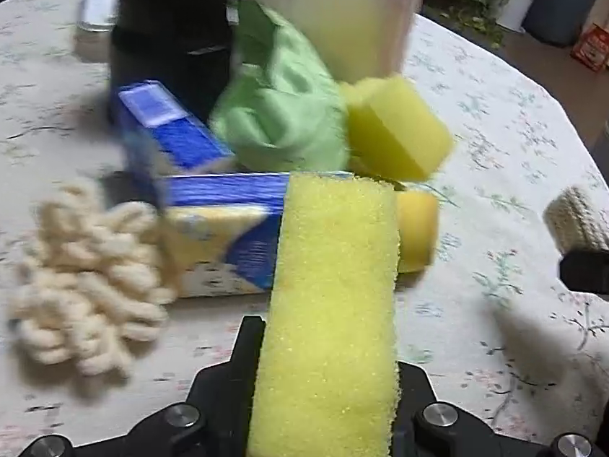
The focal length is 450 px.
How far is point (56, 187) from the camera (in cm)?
21.6
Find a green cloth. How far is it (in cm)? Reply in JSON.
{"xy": [281, 115], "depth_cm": 17.9}
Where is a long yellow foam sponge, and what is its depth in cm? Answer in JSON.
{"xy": [325, 379], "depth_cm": 7.3}
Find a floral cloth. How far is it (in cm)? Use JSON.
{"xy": [537, 349], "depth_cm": 19.8}
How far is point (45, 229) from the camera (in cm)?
15.1
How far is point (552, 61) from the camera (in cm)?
216.1
